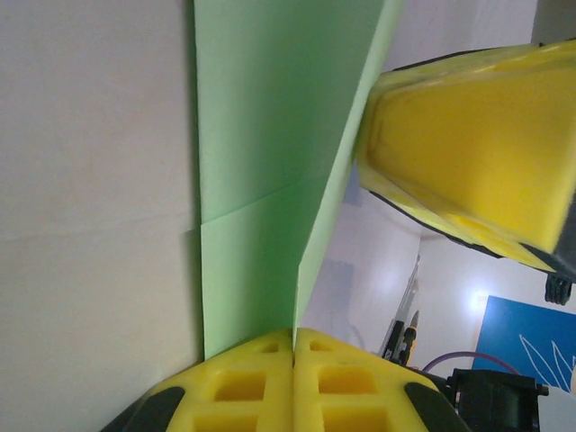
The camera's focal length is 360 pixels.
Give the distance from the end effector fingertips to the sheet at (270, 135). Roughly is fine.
about 2 inches
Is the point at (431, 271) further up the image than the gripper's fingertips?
yes
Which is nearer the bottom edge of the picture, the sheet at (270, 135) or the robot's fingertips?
the robot's fingertips
